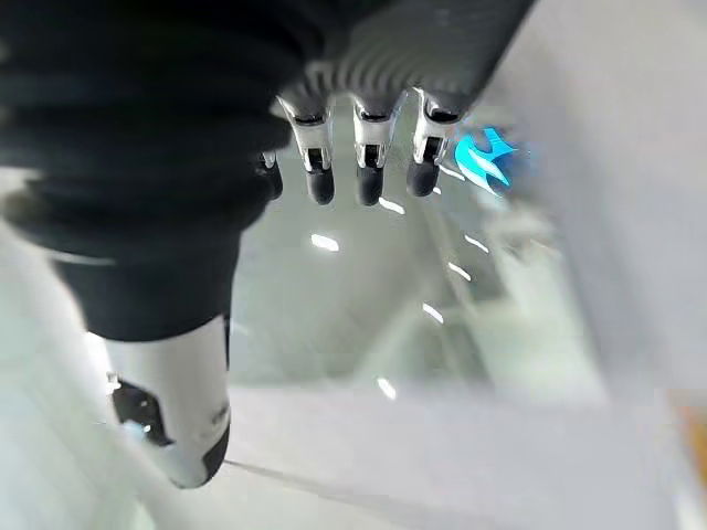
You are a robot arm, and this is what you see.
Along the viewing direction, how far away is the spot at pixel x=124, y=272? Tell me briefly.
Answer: Roughly 0.061 m.
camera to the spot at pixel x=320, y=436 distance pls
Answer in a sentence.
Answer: I'd estimate 0.580 m.
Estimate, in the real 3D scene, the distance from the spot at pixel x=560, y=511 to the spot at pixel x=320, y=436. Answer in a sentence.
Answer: It's about 0.338 m.
